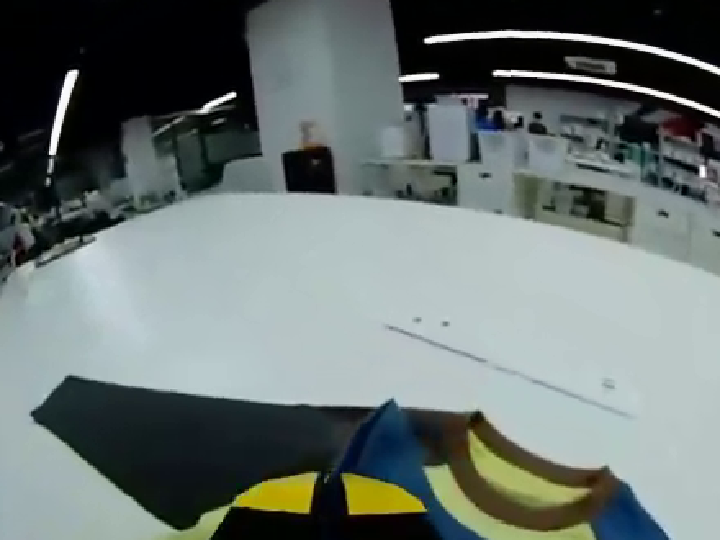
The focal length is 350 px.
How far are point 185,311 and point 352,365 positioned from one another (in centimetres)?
28.2

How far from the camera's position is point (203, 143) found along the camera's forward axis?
16.134ft

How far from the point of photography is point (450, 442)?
0.225 meters

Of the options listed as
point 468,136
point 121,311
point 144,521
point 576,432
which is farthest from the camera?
point 468,136

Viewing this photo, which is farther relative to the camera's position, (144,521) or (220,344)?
(220,344)

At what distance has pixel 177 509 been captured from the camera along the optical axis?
0.172 m

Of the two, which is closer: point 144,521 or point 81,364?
point 144,521

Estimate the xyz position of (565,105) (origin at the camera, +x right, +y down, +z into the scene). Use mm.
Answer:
(3541, -2888, 4710)

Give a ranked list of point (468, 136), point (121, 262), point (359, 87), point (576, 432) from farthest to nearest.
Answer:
1. point (359, 87)
2. point (468, 136)
3. point (121, 262)
4. point (576, 432)

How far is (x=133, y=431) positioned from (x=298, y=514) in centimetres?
26.7

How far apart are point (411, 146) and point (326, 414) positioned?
241.6 centimetres

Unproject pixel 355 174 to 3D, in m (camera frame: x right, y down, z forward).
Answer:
(-0.021, -0.785, 2.775)

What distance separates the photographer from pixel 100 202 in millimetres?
3953

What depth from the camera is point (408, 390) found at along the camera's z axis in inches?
11.58

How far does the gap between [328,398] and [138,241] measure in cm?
97.2

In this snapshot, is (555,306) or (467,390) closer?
(467,390)

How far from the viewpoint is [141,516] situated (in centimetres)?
16.3

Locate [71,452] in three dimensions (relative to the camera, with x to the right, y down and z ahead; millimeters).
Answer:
(-266, 163, 205)

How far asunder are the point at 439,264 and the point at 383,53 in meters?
3.036

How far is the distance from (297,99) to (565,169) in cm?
209.2

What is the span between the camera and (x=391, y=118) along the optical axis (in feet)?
9.880

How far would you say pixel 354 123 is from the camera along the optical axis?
2.674 m

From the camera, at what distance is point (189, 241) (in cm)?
84.4
